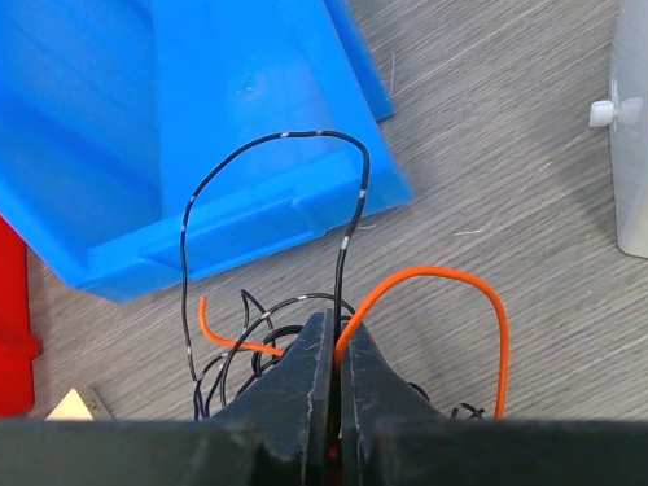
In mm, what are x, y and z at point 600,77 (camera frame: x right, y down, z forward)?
(120, -72, 239)

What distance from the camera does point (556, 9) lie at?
260 millimetres

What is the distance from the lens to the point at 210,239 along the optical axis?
23.4cm

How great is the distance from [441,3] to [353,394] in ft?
0.828

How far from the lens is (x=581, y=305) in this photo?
210 mm

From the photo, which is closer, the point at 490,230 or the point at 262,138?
the point at 490,230

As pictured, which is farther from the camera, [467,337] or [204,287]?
[204,287]

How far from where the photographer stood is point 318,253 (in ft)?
0.874

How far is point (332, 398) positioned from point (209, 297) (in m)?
0.188

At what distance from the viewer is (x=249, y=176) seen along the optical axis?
0.297m

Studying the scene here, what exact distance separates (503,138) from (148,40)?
0.236 metres

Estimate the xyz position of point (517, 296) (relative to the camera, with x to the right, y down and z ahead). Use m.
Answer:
(0.078, 0.021, 0.221)

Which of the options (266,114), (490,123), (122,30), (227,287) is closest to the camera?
(490,123)

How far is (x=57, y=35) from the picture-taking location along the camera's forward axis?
281mm

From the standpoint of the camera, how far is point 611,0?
0.819ft

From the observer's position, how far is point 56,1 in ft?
0.950

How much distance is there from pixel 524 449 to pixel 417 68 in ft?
0.882

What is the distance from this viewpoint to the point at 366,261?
25.5 centimetres

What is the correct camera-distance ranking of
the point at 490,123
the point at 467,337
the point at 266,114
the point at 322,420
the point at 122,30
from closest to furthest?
the point at 322,420, the point at 467,337, the point at 490,123, the point at 266,114, the point at 122,30

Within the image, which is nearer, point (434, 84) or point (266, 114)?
point (434, 84)

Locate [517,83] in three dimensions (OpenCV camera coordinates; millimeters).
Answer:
(89, -73, 255)

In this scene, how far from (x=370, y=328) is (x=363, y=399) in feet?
0.510

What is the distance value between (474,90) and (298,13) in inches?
4.59
